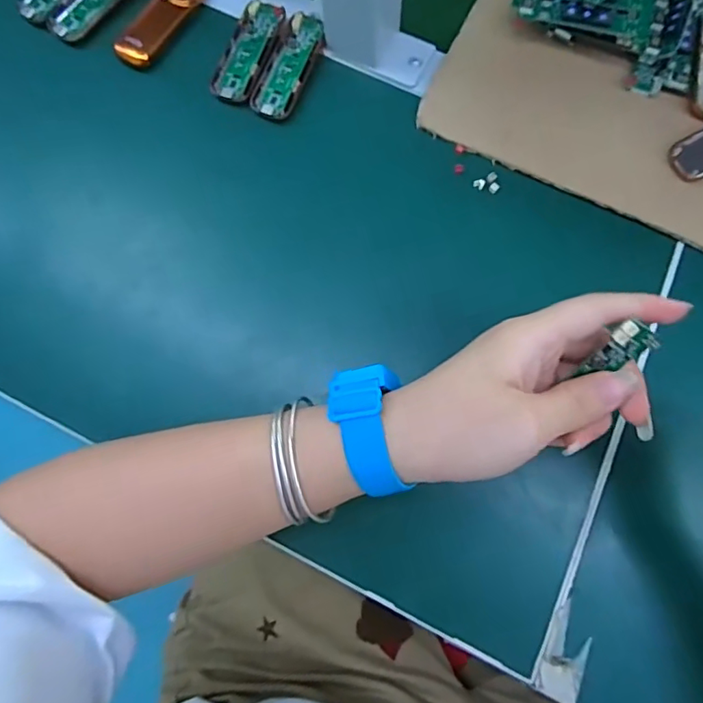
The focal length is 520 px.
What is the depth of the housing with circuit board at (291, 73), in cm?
36.3
